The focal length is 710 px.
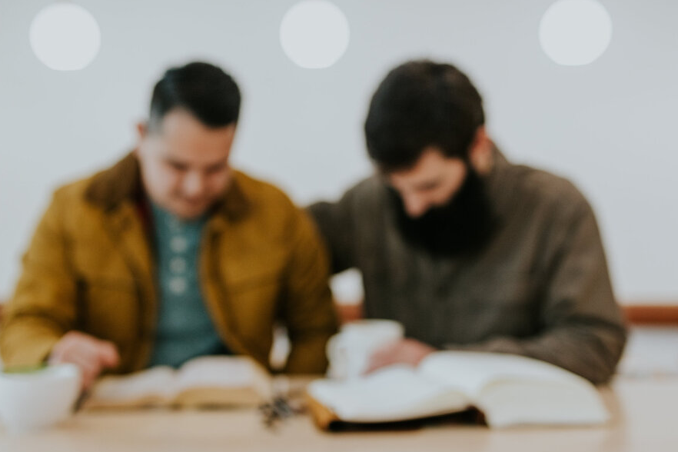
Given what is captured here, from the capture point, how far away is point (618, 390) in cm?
138

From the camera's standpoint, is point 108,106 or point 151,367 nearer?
point 151,367

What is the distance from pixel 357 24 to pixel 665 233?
5.55 feet

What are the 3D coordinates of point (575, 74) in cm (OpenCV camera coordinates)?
(107, -69, 327)

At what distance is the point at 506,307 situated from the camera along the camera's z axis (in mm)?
1661

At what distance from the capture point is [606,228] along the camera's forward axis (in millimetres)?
3298

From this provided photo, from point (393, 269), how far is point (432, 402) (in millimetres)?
742

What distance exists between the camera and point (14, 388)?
101 cm

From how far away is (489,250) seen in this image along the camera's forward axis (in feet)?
5.54

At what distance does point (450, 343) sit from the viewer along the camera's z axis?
68.6 inches

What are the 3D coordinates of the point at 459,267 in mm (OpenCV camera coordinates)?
(288, 101, 1710)

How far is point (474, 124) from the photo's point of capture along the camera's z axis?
63.2 inches

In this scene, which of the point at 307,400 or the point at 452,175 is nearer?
the point at 307,400

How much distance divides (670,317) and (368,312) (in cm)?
192

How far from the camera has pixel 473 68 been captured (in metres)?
3.27

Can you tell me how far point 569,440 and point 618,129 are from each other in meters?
2.52

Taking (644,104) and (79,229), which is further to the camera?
(644,104)

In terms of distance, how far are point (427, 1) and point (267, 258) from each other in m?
2.01

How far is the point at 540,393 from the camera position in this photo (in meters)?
1.12

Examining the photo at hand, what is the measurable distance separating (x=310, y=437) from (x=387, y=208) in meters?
0.89

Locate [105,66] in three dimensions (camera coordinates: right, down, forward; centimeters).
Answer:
(-106, -72, 319)

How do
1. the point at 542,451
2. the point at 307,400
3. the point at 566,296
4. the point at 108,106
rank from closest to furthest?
the point at 542,451 → the point at 307,400 → the point at 566,296 → the point at 108,106

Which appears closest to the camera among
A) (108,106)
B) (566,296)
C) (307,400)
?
(307,400)
